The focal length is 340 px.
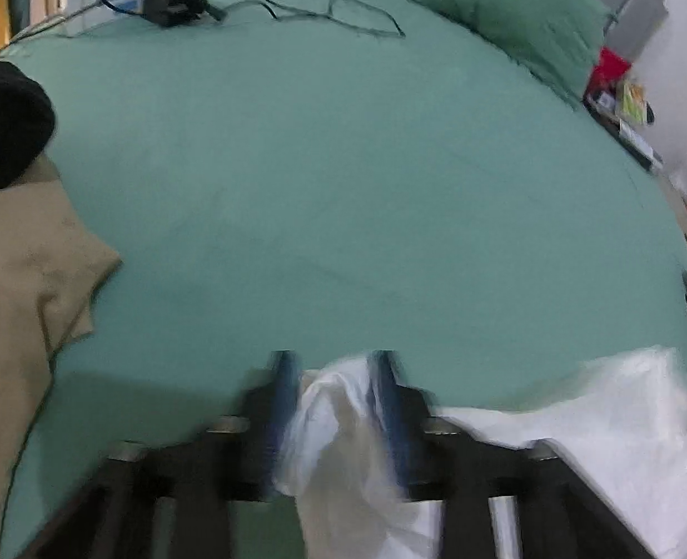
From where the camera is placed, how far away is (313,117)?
236mm

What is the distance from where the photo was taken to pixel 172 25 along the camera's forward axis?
0.247 metres

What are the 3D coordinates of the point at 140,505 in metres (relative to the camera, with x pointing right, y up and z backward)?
(-0.045, -0.051, -0.054)

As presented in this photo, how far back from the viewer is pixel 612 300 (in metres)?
0.272

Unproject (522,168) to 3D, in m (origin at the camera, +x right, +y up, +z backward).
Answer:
(0.192, 0.117, -0.317)

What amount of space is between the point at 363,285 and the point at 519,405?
0.396 ft

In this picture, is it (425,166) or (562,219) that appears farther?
(562,219)

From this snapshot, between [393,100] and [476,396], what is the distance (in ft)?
0.865

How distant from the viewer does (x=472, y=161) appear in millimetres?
282

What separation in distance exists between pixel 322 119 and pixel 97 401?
0.232 m

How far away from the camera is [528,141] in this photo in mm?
368

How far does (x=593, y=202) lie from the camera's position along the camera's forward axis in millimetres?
364

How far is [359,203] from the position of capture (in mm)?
207

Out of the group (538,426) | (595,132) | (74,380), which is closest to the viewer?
(74,380)

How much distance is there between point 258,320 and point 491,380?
0.435 ft

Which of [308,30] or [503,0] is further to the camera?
[503,0]

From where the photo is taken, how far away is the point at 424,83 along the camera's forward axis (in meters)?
0.339

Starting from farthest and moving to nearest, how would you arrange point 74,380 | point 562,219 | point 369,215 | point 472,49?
point 472,49
point 562,219
point 369,215
point 74,380

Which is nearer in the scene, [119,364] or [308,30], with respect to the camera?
[119,364]

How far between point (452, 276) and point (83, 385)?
20.6 cm

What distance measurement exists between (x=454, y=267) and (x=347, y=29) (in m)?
0.360

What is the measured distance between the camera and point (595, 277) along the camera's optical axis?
27.6 centimetres

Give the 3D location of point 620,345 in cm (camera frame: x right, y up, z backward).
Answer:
(26.6, -6.5, -24.5)
